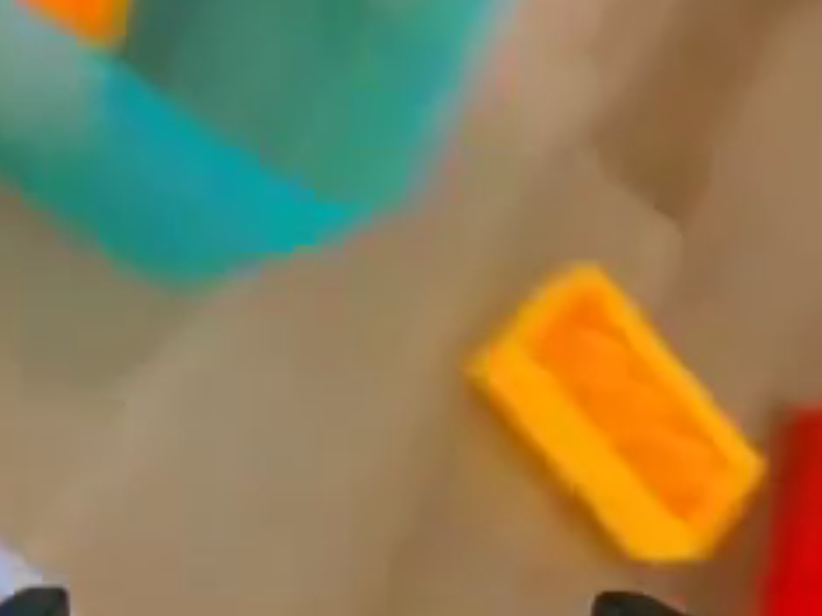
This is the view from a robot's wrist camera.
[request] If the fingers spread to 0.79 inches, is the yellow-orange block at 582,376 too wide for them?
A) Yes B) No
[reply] A
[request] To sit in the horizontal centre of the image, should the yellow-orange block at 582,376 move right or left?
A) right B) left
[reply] B
